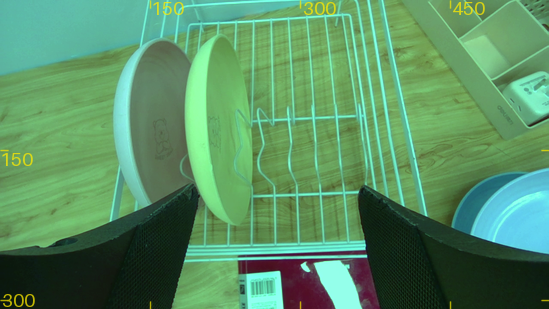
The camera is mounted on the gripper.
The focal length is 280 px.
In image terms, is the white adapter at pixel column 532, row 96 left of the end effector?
No
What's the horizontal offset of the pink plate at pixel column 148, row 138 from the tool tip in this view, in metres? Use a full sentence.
The lateral offset of the pink plate at pixel column 148, row 138 from the gripper fingertips is 0.131 meters left.
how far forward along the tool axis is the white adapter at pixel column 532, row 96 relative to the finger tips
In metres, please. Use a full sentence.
The axial distance from the jaws to the white adapter at pixel column 532, row 96 is 0.212 meters.
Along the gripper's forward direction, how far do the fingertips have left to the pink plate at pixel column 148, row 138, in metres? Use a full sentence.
The approach depth from the fingertips to the pink plate at pixel column 148, row 138 is about 0.111 meters.
